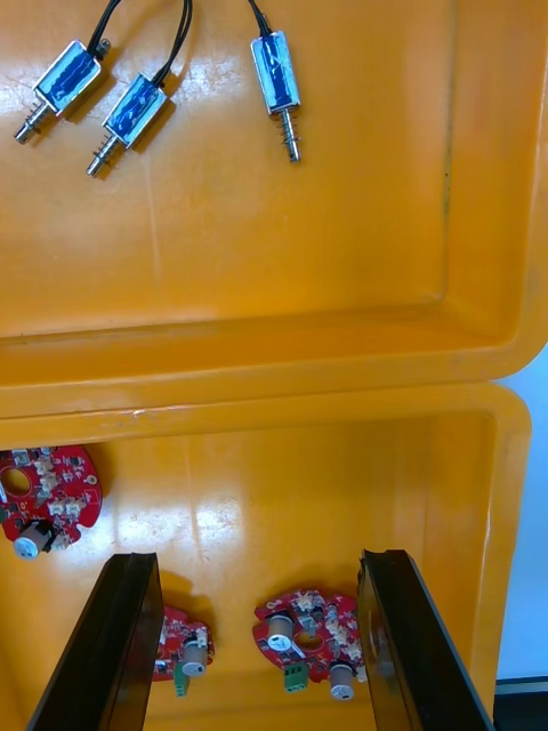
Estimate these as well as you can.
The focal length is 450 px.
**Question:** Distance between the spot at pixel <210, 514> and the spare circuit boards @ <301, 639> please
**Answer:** Roughly 11.6 centimeters.

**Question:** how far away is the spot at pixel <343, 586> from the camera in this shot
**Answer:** Close to 29.6 centimeters.

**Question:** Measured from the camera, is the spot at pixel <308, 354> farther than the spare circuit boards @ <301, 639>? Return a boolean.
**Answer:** False

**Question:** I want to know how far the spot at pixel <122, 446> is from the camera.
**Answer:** The depth is 26.1 centimeters.

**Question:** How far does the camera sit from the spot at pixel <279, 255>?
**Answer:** Somewhere near 23.1 centimeters.

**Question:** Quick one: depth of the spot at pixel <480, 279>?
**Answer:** Looks like 20.8 centimeters.

